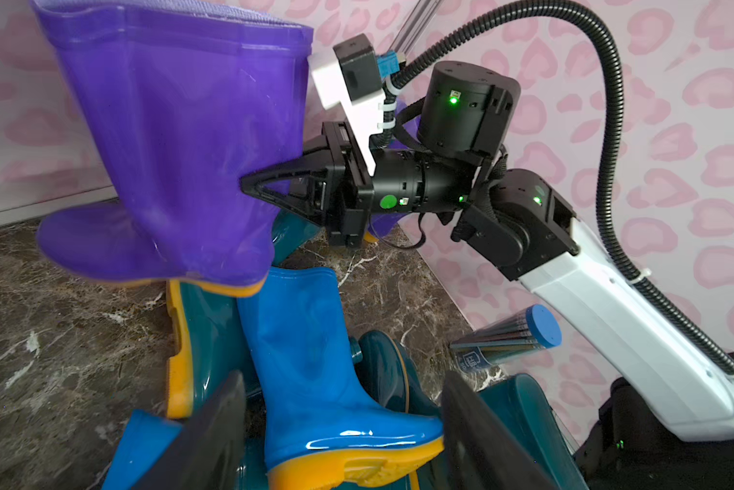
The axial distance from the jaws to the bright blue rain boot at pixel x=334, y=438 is 14cm.
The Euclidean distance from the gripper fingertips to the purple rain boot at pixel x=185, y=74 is 21cm.
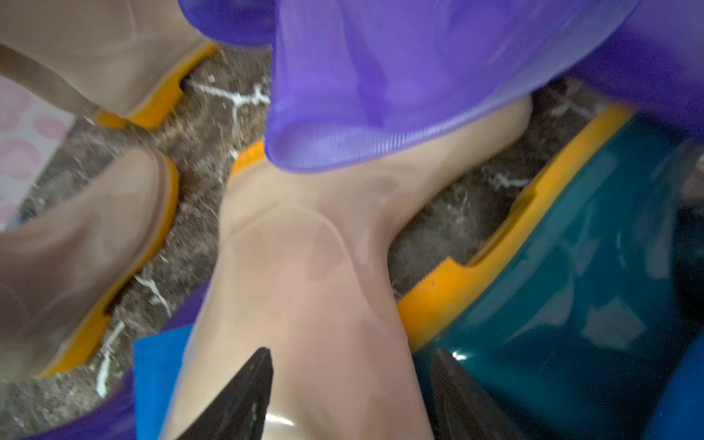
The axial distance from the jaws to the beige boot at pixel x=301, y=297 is 4cm.
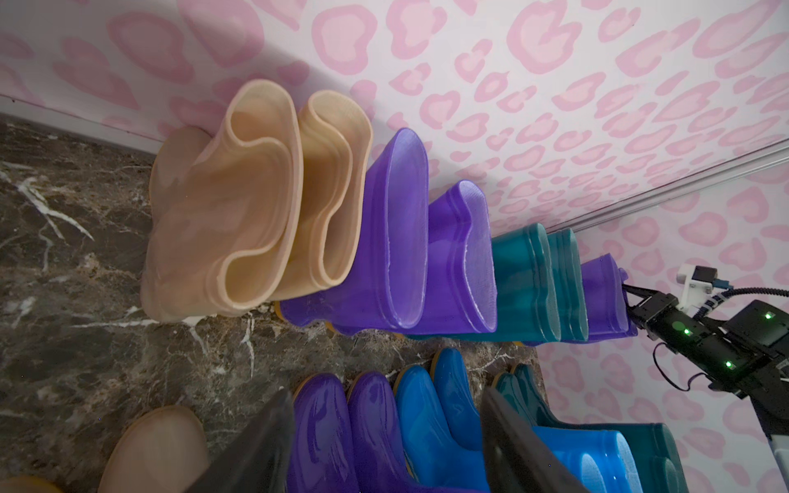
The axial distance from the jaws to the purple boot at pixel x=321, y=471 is 12cm.
